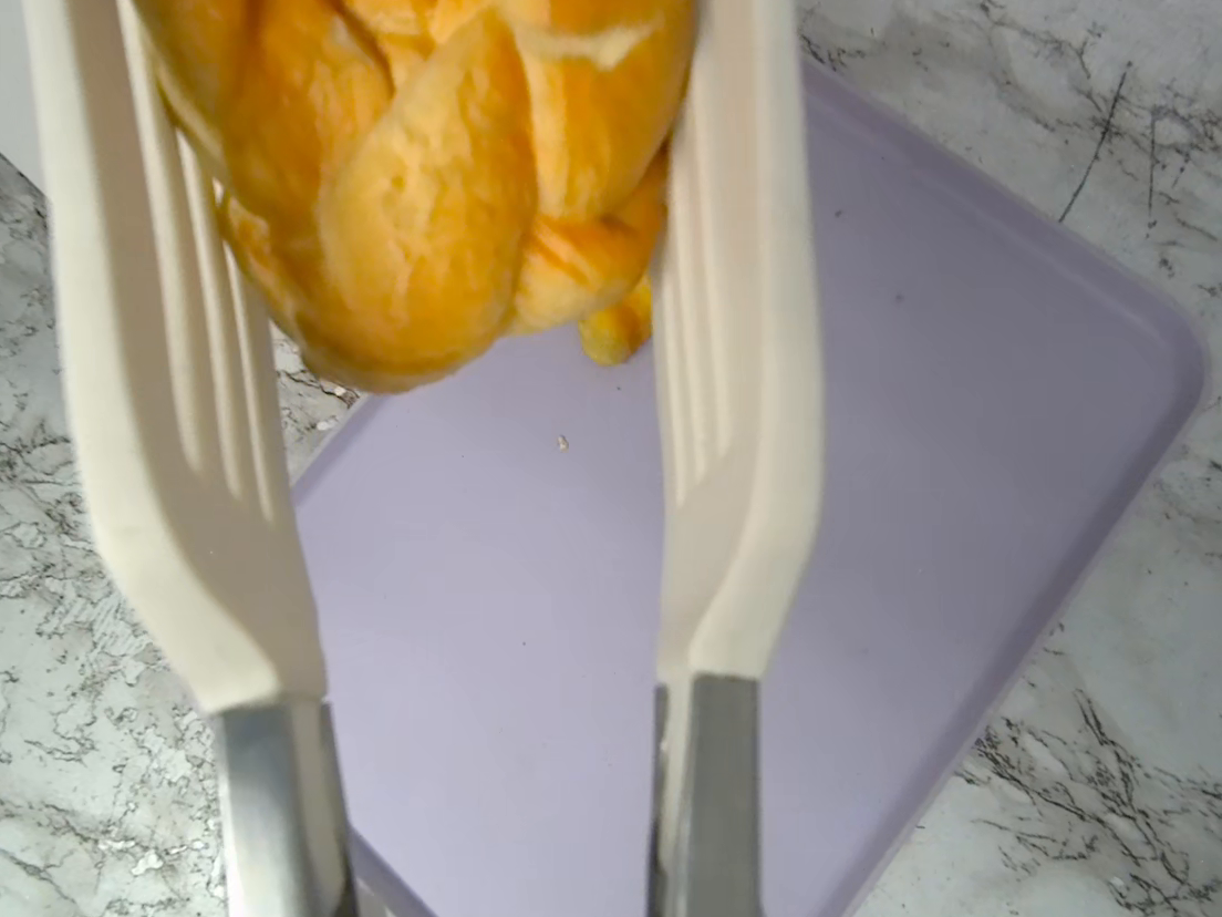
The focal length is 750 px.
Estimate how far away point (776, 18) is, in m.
0.074
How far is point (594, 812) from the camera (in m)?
0.293
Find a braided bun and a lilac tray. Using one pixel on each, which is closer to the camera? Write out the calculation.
Braided bun: pixel (422, 54), depth ≈ 8.3 cm
Lilac tray: pixel (1012, 372), depth ≈ 31.4 cm
Comparison: 8.3 < 31.4
Closer: braided bun
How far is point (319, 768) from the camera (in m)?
0.069
